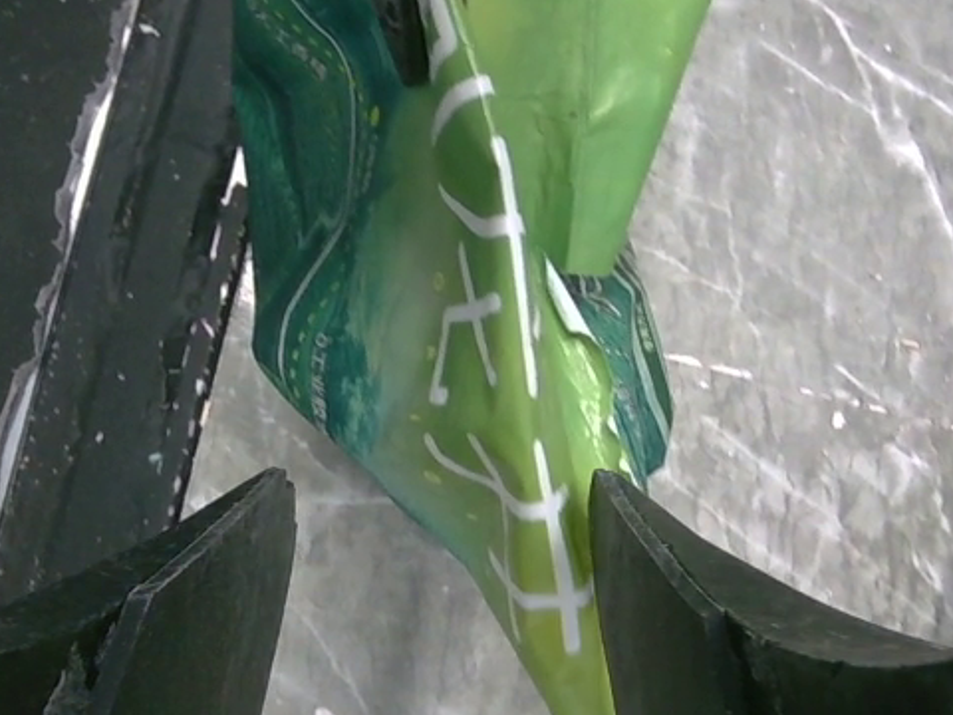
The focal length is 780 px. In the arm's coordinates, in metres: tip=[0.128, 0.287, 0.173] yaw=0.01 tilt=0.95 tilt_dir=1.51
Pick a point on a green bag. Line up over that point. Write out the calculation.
Green bag: at (483, 376)
Spot straight below the gripper: (435, 491)
Offset right in the image: about 0.007 m
Offset up in the image: about 0.021 m
Image right, in the arm's axes = (cos(yaw), sin(yaw)) = (cos(0.01), sin(0.01)) = (1.000, 0.010)
Image up, in the arm's axes = (-sin(yaw), cos(yaw)) = (-0.010, 1.000)
Move = offset right * image right + offset up * image up = 0.007 * (1.000, 0.010) + 0.021 * (-0.010, 1.000) = (0.007, 0.021) m
Target = tip + move = (0.128, 0.287) + (0.007, 0.021) = (0.135, 0.308) m
Distance to move = sqrt(0.007^2 + 0.021^2) = 0.022 m
Lined up to begin with (within 0.02 m)? 0.022 >= 0.02, so no
